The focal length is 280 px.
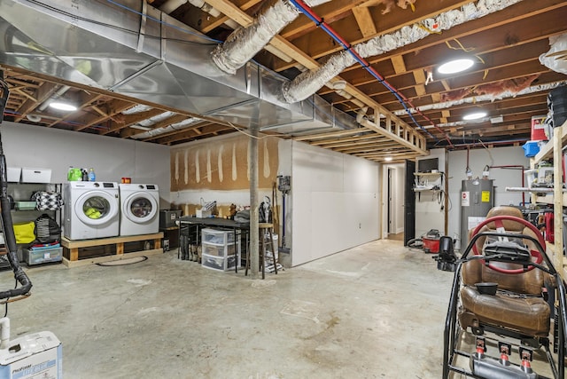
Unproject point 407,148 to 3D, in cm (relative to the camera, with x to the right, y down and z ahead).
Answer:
(258, -85, 588)

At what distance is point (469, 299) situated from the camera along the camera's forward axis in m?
1.98

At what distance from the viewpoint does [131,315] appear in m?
2.96

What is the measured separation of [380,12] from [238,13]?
1010mm

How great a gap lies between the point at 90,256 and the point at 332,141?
5.10 meters

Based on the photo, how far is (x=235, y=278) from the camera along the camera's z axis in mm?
4250

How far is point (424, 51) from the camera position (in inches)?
103

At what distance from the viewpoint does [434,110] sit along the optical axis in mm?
4070

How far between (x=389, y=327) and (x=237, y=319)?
4.88ft

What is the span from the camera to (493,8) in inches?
65.7

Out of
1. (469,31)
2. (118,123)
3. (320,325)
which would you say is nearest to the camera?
(469,31)

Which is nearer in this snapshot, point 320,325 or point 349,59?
point 349,59

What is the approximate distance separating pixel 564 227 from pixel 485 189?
3.61m

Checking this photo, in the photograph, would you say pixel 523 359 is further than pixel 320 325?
No

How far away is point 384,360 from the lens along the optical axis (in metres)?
2.19

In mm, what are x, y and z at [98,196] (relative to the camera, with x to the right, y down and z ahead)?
(-3473, 133, 5301)

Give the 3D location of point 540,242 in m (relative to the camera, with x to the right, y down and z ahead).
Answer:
(1.86, 0.38, 2.04)

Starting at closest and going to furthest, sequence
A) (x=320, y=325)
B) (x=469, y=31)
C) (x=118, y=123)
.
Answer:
(x=469, y=31) → (x=320, y=325) → (x=118, y=123)

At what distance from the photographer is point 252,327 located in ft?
8.85

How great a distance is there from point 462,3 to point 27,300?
5.04m

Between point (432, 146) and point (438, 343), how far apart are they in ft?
17.0

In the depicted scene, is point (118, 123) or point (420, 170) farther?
point (420, 170)

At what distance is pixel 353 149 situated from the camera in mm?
5973
